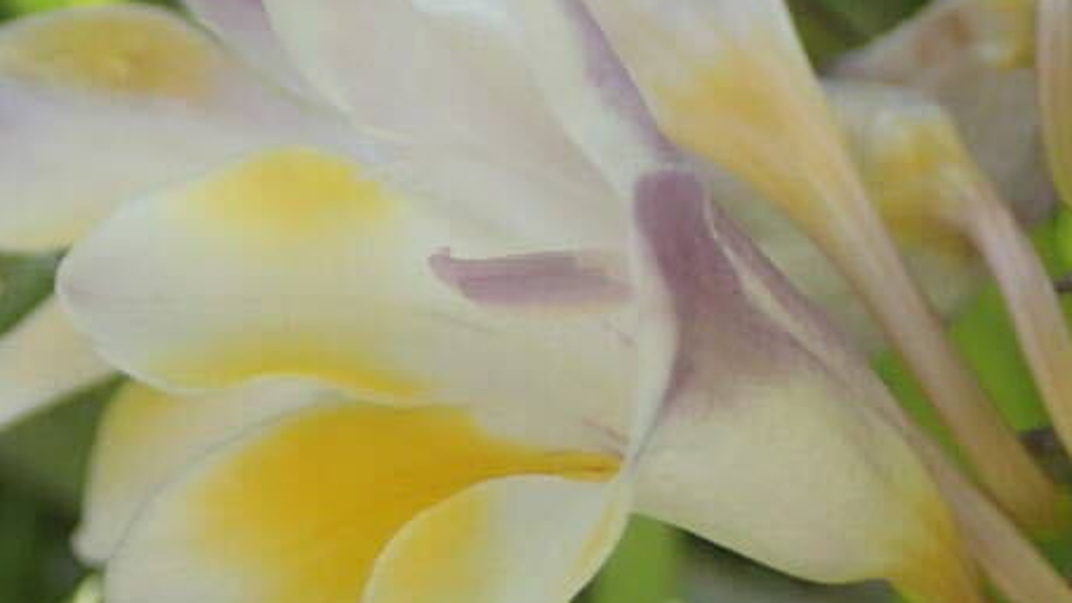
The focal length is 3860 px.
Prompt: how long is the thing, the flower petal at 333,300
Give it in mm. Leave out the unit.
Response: 18

